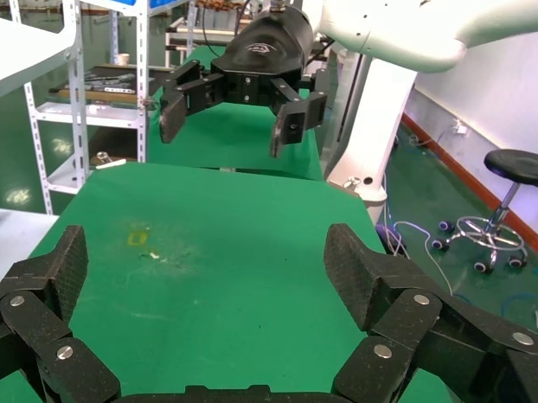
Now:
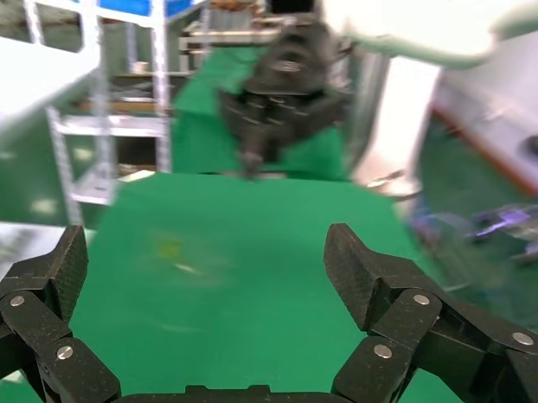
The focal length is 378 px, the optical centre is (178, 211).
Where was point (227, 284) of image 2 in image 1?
[198, 275]
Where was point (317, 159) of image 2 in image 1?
[293, 159]
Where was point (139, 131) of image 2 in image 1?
[117, 122]
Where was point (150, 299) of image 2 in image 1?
[118, 286]
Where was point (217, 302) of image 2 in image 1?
[187, 292]
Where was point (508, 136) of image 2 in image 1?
[476, 149]
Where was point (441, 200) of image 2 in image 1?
[405, 209]
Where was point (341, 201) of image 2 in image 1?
[315, 199]
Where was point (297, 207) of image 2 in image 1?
[272, 202]
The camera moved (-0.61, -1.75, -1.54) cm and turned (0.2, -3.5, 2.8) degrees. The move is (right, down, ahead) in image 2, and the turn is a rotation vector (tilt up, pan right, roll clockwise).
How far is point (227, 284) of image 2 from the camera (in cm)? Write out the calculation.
Match in image 1: (198, 275)
Lens distortion: small
Corrected for the turn = (198, 275) rotated by (-0.2, 3.5, -2.8) degrees = (224, 275)
Parallax in y = 275 - 284 = -9 px, too small to triangulate
Depth ≈ 57.4 cm
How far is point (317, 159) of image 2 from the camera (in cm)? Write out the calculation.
Match in image 1: (293, 159)
Lens distortion: small
Corrected for the turn = (293, 159) rotated by (-0.2, 3.5, -2.8) degrees = (316, 153)
Parallax in y = 153 - 159 = -6 px, too small to triangulate
Depth ≈ 127.5 cm
